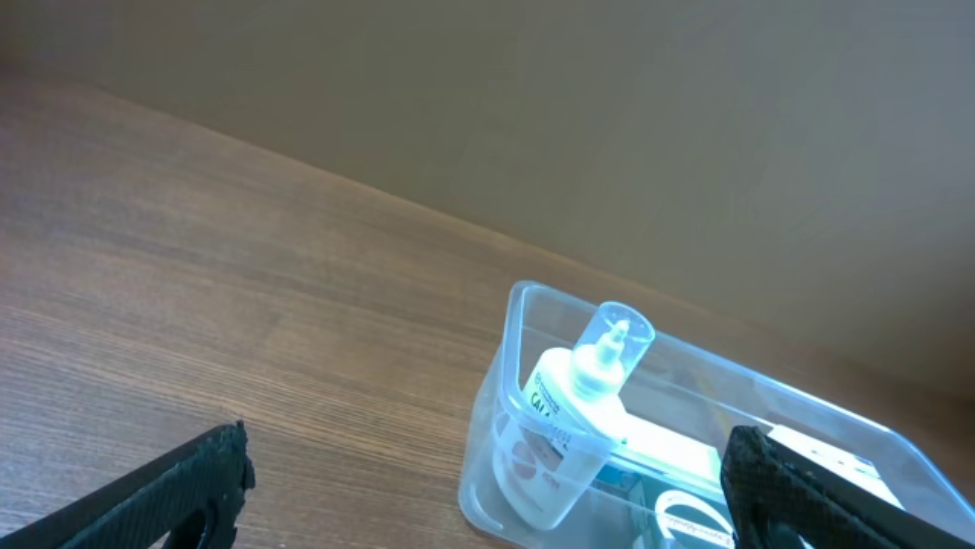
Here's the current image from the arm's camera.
Q: In the gripper's own coordinates, how far up or down is the bottle seen at (546, 464) from its approach axis? Answer in a sentence.
A: In the gripper frame, the vertical correction needed to align with the bottle seen at (546, 464) is 112 mm down.
Q: What's the distance from the claw tips to the container seen at (692, 394)? Answer in a sentence.
A: Distance from the claw tips to the container seen at (692, 394) is estimated at 312 mm.
Q: How much do the fingers need to go left or right to get in line with the bottle seen at (546, 464)? Answer in a sentence.
A: Laterally, the bottle seen at (546, 464) lies away from the gripper tips by 28 mm to the right.
Q: Distance from the jaw tips to the bottle seen at (546, 464) along the approach axis? Answer in a sentence.
A: The remaining forward travel before the fingers are even with the bottle seen at (546, 464) is 101 mm.
